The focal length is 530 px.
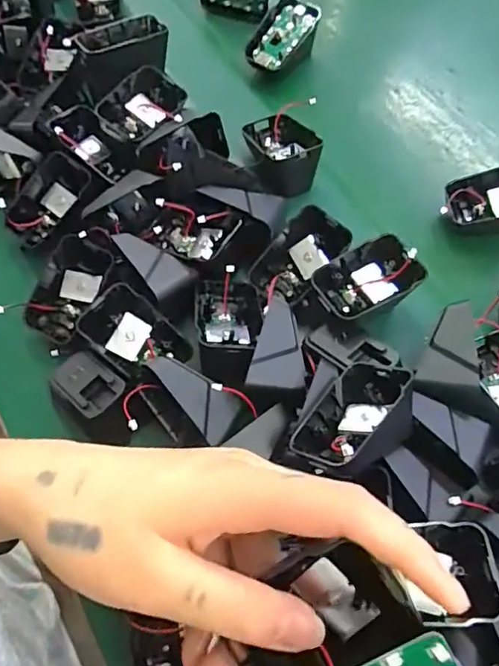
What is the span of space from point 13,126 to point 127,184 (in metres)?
0.124

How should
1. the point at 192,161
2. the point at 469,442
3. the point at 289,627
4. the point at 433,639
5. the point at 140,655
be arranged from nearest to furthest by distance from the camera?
1. the point at 433,639
2. the point at 289,627
3. the point at 140,655
4. the point at 469,442
5. the point at 192,161

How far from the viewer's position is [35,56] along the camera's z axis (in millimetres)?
486

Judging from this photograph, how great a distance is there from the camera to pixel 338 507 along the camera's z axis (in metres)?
0.167

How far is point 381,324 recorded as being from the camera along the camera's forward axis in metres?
0.365

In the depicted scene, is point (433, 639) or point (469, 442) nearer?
point (433, 639)

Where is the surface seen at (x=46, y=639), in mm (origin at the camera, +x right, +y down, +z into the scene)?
(-128, 193, 327)

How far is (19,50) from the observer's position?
50.1 cm

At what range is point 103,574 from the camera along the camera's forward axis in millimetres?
173

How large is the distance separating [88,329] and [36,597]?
0.616 ft

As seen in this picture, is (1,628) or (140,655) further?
(1,628)

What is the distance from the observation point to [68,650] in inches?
13.06

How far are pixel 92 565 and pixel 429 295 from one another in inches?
13.05

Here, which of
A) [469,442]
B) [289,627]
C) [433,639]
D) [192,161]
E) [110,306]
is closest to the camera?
[433,639]

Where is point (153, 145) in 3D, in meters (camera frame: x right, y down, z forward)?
(-0.072, -0.141, 0.407)

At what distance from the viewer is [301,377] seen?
1.061ft

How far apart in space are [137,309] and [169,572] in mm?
210

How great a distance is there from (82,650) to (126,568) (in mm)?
234

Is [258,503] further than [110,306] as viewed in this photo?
No

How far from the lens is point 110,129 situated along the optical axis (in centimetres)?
41.3

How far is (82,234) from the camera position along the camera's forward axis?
0.364 m

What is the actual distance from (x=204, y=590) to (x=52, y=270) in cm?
26.8

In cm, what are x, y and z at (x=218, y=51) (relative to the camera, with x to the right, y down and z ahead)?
(-3.1, -28.5, 55.1)
